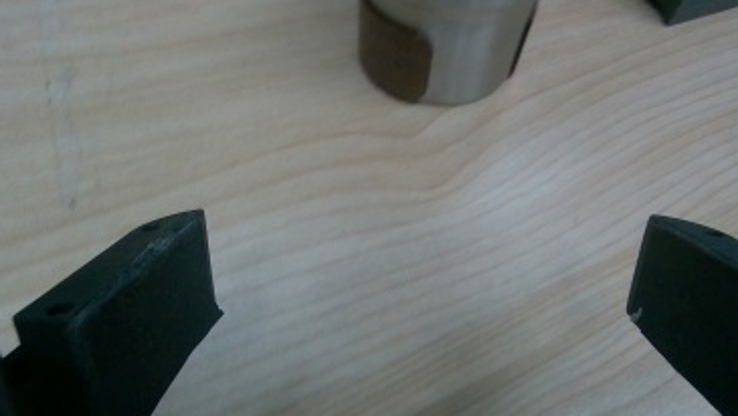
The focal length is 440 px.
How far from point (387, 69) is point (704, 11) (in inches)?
6.62

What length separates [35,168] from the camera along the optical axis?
0.156m

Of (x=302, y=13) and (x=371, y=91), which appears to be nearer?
(x=371, y=91)

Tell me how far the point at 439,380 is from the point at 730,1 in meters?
0.237

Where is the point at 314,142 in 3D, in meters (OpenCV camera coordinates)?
(-0.021, -0.025, 0.166)

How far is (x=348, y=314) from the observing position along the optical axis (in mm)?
131

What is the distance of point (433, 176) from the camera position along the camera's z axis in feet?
0.523

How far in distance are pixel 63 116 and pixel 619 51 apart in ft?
0.774

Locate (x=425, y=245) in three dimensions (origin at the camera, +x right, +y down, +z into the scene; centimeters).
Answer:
(1.9, 1.2, 14.4)

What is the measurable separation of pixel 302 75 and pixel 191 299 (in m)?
0.129

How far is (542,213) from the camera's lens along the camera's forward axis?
0.495 feet

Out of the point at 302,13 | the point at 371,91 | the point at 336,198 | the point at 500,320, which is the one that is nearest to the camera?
the point at 500,320

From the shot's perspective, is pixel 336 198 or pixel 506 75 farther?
pixel 506 75

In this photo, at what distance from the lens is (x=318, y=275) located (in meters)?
0.137

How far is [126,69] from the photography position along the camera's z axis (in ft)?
0.603

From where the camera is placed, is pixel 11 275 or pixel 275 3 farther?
pixel 275 3

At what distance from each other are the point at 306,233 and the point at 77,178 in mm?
83

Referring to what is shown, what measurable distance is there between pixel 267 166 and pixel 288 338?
0.209ft

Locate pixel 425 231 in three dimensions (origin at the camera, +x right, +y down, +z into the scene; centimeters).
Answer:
(1.9, 0.8, 14.7)

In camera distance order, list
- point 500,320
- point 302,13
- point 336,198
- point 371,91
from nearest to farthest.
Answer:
1. point 500,320
2. point 336,198
3. point 371,91
4. point 302,13

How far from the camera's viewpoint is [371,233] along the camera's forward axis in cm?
14.6

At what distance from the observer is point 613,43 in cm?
20.1

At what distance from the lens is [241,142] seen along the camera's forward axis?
165 millimetres
